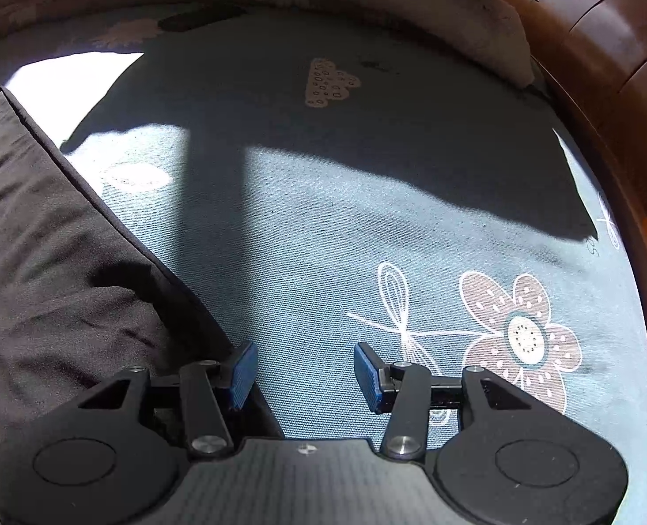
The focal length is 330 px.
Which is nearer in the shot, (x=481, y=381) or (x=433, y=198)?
(x=481, y=381)

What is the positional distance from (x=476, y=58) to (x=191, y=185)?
2.094ft

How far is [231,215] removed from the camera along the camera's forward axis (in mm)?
251

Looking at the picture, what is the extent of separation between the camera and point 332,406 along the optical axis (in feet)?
0.643

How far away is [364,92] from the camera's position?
1.276 ft

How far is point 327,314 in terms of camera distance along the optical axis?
227 mm

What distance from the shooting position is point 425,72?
1.568 ft

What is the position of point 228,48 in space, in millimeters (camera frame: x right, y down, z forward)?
(-135, -318, 401)

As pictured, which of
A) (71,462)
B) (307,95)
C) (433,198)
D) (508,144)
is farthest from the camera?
(508,144)

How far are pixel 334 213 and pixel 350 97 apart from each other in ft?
0.637

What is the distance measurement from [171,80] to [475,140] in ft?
1.316

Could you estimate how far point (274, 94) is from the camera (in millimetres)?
349

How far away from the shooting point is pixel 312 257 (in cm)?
24.7

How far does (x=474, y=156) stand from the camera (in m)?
0.371

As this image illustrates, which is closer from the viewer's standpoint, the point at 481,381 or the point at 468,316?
the point at 481,381

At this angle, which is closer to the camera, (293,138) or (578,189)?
(293,138)

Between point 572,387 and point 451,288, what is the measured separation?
0.169m

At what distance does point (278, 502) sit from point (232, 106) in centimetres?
36.1

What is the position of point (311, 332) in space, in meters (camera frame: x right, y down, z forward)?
(-0.008, 0.047, 0.219)

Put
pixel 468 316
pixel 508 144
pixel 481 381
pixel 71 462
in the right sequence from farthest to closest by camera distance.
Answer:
pixel 508 144 → pixel 468 316 → pixel 481 381 → pixel 71 462

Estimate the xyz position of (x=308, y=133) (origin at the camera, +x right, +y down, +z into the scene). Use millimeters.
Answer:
(-15, -132, 320)

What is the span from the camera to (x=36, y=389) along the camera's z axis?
14.5 centimetres

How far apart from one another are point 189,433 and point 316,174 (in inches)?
10.27
